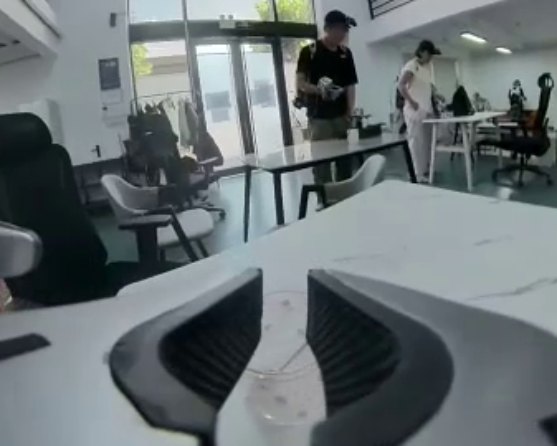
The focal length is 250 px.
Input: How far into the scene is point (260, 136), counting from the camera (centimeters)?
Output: 436.3 cm or so.
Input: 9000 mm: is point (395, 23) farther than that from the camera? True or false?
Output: false
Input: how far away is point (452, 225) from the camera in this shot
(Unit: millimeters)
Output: Depth: 431 mm.
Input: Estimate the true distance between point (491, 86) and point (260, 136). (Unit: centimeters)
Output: Best guess: 614.7 cm.
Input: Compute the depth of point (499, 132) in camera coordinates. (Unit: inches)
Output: 92.1 in or so.
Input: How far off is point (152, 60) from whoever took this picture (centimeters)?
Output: It's roughly 307.5 cm from the lens.
